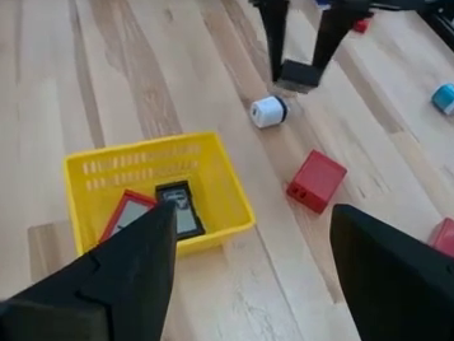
The horizontal offset in the image from the tool tip to the red block seen at 319,177 is 10 centimeters right.
The forward offset of the red block seen at 319,177 from the gripper's fingertips along the approach axis is 31 centimeters.
In the left-right direction, the yellow basket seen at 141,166 is displaced from the claw by 9 centimeters left.
The along-axis distance from the fingertips to the yellow basket works out to 29 centimeters.
